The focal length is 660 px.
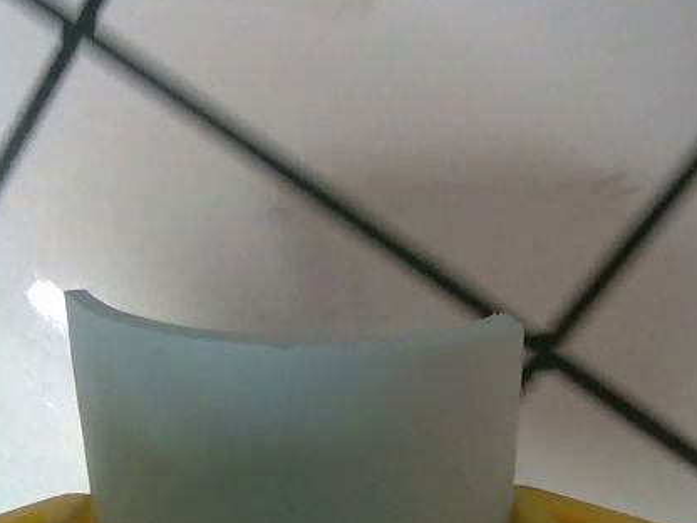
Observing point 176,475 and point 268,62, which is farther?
point 268,62

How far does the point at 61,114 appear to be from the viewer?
117mm

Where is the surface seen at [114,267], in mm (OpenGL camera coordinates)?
(-44, -1, -120)

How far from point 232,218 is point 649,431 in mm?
83

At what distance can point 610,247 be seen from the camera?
11.6 centimetres

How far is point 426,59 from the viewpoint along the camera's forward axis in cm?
11.3

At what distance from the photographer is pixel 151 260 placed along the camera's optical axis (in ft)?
0.393

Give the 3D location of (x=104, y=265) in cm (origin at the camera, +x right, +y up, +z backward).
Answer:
(-4.6, -0.1, -12.0)

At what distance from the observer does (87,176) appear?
4.65 inches

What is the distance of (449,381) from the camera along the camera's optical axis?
7.0 centimetres

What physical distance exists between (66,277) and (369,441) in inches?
3.12

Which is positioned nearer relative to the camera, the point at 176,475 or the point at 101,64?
the point at 176,475

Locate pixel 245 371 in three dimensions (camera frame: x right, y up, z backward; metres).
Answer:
(-0.010, -0.011, -0.064)

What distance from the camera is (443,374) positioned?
69mm

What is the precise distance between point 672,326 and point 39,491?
0.123 m

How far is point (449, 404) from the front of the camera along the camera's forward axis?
2.76 inches

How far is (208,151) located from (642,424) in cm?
9.0

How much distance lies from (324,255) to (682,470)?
0.074m

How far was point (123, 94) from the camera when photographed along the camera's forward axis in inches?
4.55

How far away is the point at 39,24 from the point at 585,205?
3.96 inches

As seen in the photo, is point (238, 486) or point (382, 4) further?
point (382, 4)
